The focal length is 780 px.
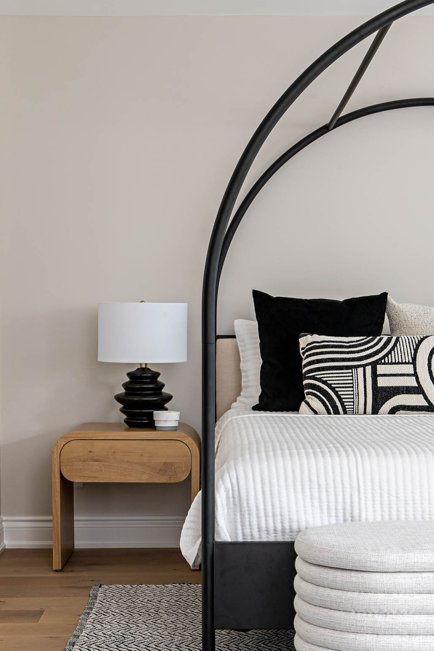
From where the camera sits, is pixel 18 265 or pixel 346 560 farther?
pixel 18 265

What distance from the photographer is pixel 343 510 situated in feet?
6.74

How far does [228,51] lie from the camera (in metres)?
3.88

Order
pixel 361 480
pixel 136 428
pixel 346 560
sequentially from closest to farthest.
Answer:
pixel 346 560 < pixel 361 480 < pixel 136 428

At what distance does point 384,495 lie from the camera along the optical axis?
206cm

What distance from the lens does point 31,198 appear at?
150 inches

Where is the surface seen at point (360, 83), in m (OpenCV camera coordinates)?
(0.69, -1.17, 3.89)

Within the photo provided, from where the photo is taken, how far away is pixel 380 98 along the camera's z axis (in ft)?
12.8

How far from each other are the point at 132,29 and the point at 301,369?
1883 millimetres

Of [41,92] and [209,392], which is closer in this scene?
[209,392]

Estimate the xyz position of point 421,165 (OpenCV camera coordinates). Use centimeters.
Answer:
(100, -78, 392)

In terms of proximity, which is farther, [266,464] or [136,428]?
[136,428]

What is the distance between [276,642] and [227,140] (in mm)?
2404

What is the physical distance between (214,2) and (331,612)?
2958mm

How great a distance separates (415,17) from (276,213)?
1148 mm

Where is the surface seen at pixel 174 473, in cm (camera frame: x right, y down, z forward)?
(-18, 63, 328)

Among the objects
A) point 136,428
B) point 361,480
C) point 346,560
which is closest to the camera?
point 346,560

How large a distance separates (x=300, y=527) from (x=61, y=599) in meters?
1.26

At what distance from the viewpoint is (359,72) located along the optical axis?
293 centimetres

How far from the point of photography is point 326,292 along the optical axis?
12.7 feet

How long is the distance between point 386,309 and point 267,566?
1.83 meters

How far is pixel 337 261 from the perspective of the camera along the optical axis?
3.88 meters

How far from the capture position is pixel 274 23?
390 centimetres
